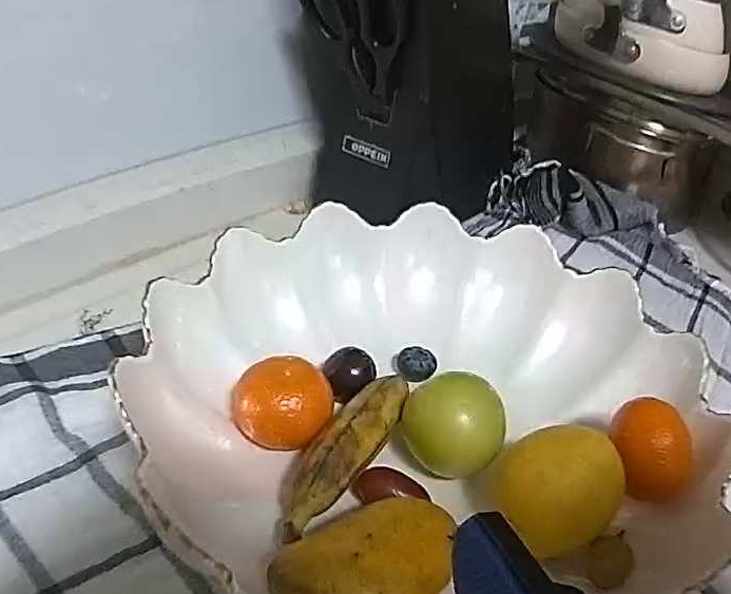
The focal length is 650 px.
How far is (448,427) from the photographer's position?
28.0 cm

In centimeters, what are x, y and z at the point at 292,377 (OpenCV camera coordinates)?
(-3.3, 3.7, 29.6)

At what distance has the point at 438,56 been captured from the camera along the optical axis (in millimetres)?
398

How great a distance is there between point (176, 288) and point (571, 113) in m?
0.41

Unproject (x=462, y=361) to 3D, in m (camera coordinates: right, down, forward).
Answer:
(0.057, 0.036, 0.373)

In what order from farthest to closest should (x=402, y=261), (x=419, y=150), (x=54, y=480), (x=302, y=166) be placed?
(x=302, y=166)
(x=419, y=150)
(x=402, y=261)
(x=54, y=480)

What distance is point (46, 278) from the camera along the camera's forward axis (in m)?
0.39

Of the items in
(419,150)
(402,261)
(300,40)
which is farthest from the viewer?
(300,40)

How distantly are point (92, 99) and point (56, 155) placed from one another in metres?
0.04

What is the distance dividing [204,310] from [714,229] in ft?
1.80

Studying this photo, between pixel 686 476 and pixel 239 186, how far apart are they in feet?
1.18

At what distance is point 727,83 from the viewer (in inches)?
21.53

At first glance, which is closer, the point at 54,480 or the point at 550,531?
the point at 550,531

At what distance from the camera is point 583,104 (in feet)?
1.78

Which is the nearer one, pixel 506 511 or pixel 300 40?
pixel 506 511

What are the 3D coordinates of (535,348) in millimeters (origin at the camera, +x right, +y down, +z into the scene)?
(101, 29, 374)

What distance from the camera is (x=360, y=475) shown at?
279 millimetres

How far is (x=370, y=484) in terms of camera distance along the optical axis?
27.4 cm

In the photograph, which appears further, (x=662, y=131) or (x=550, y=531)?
(x=662, y=131)

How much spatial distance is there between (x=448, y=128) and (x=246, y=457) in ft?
0.90

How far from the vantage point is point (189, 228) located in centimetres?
45.8

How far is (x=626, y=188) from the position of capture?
0.54 metres

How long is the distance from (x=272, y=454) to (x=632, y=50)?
1.457 feet
